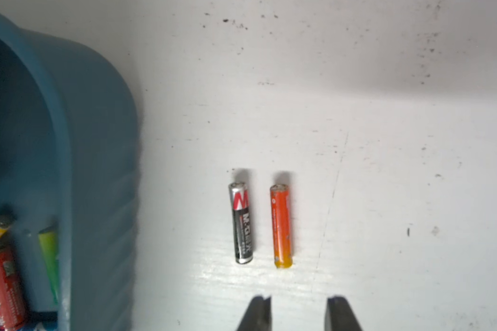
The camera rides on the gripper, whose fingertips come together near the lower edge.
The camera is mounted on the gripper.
Which side would I find the dark teal storage box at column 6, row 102 on relative to my fingers, left or right?
Answer: left
gripper axis vs the orange battery at column 277, row 190: inside 1.2 inches?
Answer: yep
How far should the end effector advance along its axis to be level with the orange battery at column 277, row 190? I need it in inches.
Answer: approximately 3.0 inches
